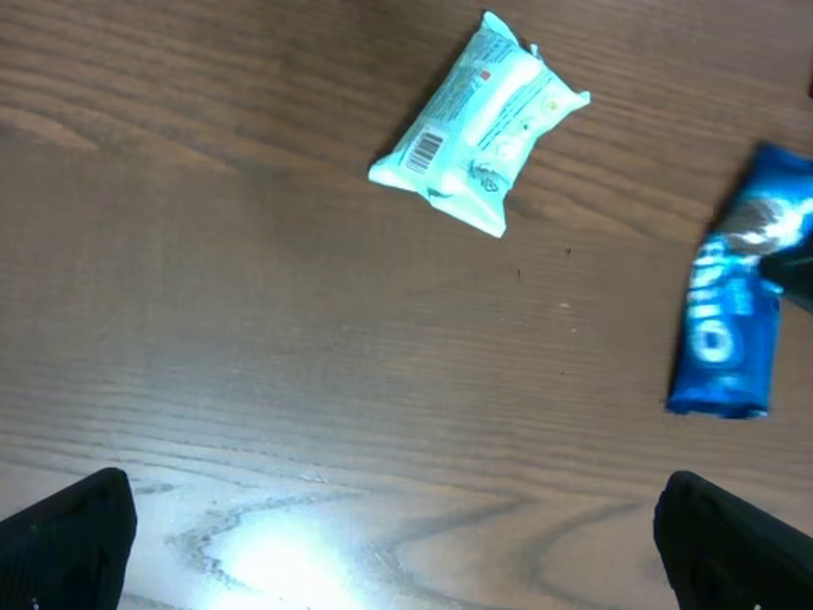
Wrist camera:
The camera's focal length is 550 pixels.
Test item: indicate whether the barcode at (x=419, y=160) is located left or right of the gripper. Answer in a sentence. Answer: From the hand's current position, the barcode at (x=419, y=160) is to the right.
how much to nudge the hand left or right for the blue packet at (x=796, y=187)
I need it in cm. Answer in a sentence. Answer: Lining my fingers up with the blue packet at (x=796, y=187) takes a sideways move of 28.0cm right.
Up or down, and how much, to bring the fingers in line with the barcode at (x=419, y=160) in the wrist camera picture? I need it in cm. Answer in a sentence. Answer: In the tool frame, the up-or-down offset from the tool line to the barcode at (x=419, y=160) is 1.0cm up.
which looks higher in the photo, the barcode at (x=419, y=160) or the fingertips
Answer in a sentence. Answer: In the photo, the barcode at (x=419, y=160) appears higher than the fingertips.
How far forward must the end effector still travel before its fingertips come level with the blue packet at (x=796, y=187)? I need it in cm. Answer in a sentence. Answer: The forward distance from the fingertips along the gripper's pointing direction to the blue packet at (x=796, y=187) is 30.5cm.
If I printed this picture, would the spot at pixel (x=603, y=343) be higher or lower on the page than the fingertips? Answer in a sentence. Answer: The spot at pixel (x=603, y=343) is higher in the picture.
